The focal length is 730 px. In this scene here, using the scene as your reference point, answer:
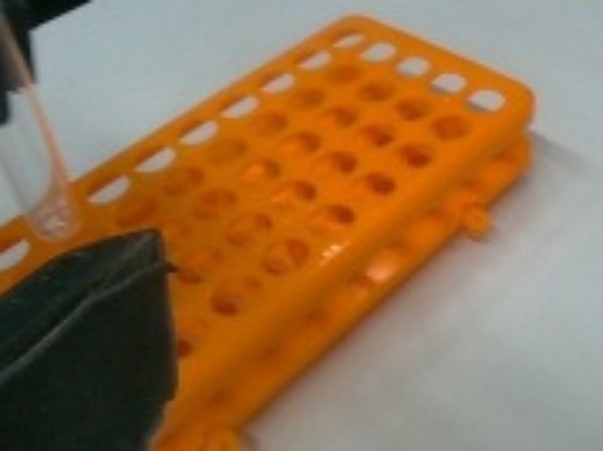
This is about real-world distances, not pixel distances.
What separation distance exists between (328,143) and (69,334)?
247 mm

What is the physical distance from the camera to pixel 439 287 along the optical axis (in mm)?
306

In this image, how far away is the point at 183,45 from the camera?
1.603ft

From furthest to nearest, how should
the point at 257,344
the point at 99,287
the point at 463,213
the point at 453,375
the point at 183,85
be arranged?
1. the point at 183,85
2. the point at 463,213
3. the point at 453,375
4. the point at 257,344
5. the point at 99,287

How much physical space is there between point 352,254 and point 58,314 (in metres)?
0.202

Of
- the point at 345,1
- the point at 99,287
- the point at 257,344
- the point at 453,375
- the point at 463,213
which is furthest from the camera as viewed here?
the point at 345,1

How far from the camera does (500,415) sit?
0.259 m

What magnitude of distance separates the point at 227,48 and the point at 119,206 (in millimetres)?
195

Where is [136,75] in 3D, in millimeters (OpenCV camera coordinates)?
(-97, -92, 474)

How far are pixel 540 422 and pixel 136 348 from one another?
0.209 m

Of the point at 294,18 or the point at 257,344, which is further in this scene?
the point at 294,18

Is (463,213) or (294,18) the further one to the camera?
(294,18)

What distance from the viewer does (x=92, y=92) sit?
47.2cm

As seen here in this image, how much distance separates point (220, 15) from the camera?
507mm

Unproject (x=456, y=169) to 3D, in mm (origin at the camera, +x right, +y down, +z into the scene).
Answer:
(62, -22, 287)

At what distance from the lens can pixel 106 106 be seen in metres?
0.457

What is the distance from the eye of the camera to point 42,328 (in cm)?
6.9

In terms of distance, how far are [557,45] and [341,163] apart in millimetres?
180

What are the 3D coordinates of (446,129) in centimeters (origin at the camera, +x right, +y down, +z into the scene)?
(6.2, -4.1, 30.9)

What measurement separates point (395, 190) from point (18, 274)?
14.2cm

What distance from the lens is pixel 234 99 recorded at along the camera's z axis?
35.3 centimetres

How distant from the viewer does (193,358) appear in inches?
9.85

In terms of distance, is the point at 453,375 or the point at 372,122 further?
the point at 372,122
